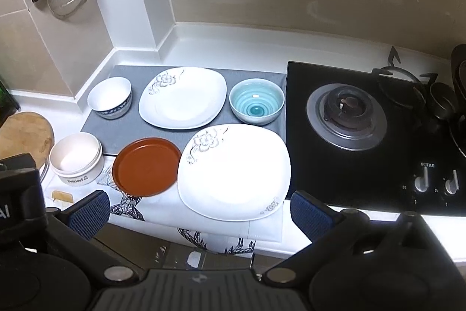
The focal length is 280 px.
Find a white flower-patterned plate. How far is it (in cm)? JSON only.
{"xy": [233, 173], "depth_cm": 54.2}
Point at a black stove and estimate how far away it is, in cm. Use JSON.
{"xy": [360, 150], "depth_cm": 53.1}
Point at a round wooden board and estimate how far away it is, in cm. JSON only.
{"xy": [27, 131], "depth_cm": 68.7}
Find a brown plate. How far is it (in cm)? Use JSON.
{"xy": [145, 168], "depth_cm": 57.0}
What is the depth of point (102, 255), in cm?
6.4
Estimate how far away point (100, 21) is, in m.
0.719
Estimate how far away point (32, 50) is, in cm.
57.7
